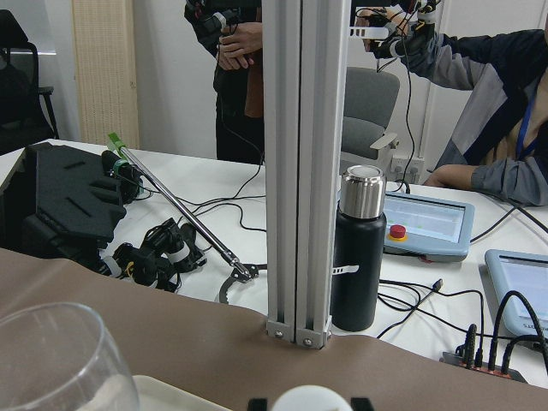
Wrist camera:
> Compared with the spot at [130, 92], is the spot at [306, 359] closer to the camera? (Y/N)
Y
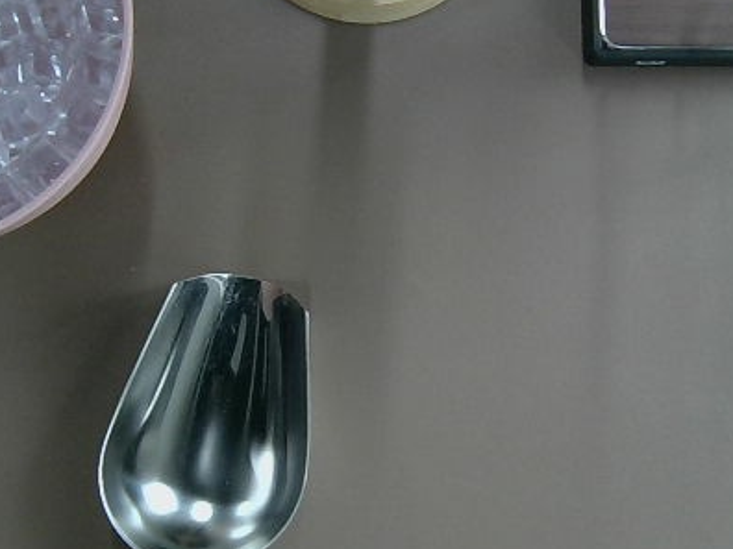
> Compared with the spot at [84, 389], is the spot at [110, 126] closer to the camera? (Y/N)
Y
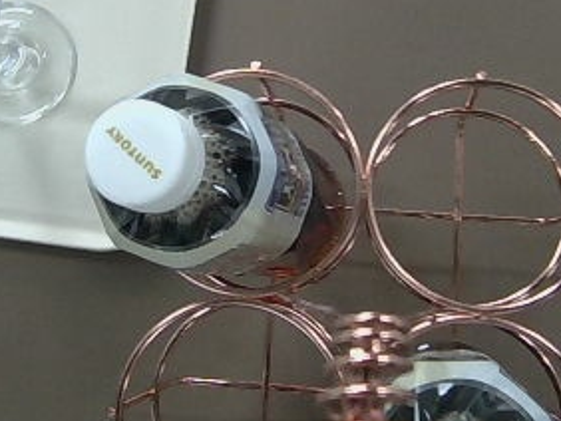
> Compared with the spot at [335, 227], is the spot at [174, 20] closer to the camera? (Y/N)
N
